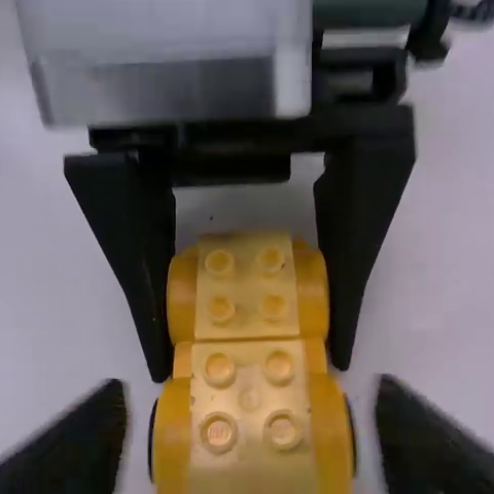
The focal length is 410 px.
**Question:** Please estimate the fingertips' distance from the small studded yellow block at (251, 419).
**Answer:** The small studded yellow block at (251, 419) is 1.2 cm away.

